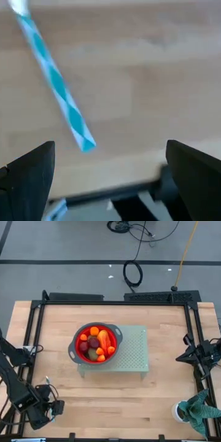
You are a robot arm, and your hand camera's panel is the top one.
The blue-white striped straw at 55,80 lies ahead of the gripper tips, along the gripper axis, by 0.059 metres.
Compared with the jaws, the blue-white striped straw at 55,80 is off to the left.
